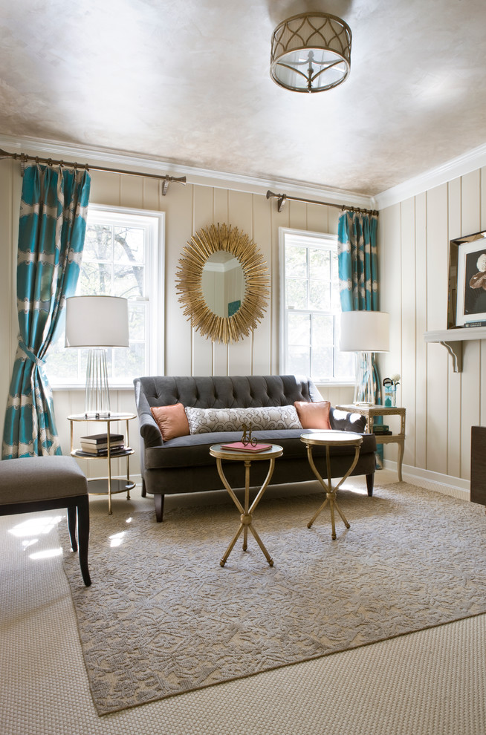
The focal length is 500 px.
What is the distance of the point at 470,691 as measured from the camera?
4.85 ft

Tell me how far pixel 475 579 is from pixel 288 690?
120cm

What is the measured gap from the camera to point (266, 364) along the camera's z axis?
4.71 meters

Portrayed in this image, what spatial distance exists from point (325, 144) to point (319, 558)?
10.0 ft

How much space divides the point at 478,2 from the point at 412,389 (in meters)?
2.99

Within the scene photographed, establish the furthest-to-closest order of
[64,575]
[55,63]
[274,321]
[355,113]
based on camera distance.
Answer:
[274,321]
[355,113]
[55,63]
[64,575]

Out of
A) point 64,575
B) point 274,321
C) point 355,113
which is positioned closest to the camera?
point 64,575

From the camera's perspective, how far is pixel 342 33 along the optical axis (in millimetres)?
2465

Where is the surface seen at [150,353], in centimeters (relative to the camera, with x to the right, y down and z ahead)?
(-80, -13, 432)

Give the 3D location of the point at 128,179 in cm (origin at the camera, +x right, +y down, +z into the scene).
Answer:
(-96, -158, 418)

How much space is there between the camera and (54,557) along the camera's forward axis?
2549mm

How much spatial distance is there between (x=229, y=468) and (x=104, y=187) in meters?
2.52

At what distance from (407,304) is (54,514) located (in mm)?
3500

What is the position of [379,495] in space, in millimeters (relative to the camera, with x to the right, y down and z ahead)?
(1039, 977, 3803)

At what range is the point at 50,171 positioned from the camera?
3.80 meters

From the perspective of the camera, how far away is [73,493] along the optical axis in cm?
216

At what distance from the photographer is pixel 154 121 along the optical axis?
3527 mm

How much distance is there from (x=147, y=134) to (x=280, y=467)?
8.65 feet

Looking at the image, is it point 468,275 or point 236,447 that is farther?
point 468,275

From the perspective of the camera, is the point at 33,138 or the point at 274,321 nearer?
the point at 33,138

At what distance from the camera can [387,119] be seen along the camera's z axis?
3.46m

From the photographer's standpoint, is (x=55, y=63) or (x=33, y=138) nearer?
(x=55, y=63)

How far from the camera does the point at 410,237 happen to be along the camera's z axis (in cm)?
466
